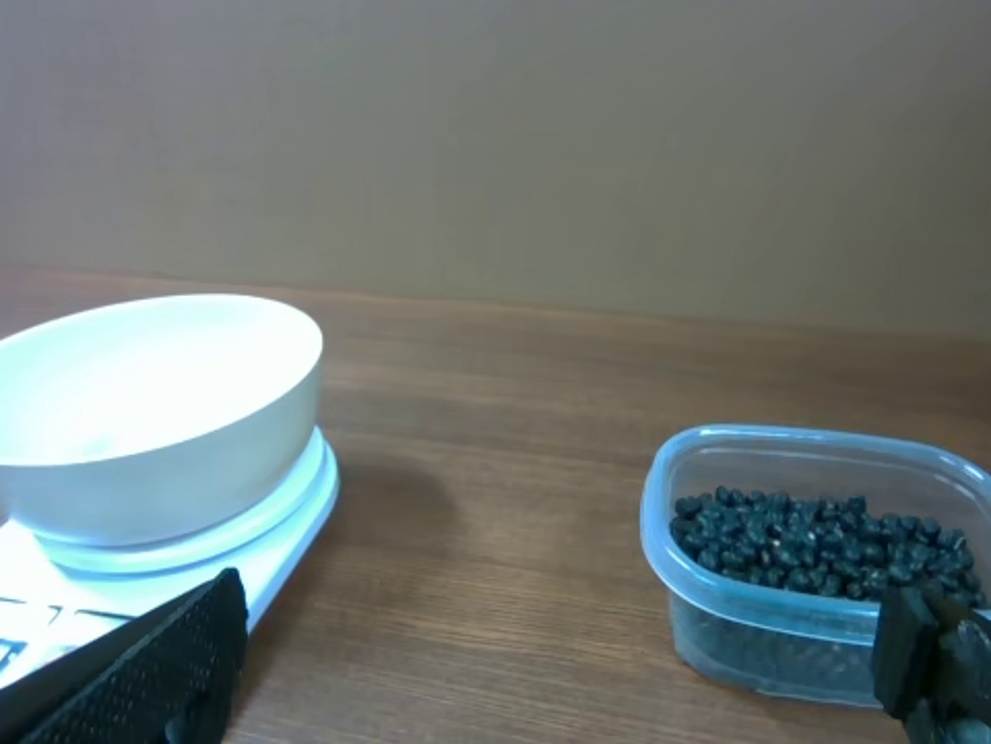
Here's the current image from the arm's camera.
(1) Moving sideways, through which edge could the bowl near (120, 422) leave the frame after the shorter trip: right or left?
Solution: left
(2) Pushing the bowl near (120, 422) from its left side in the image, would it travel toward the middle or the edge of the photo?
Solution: the middle
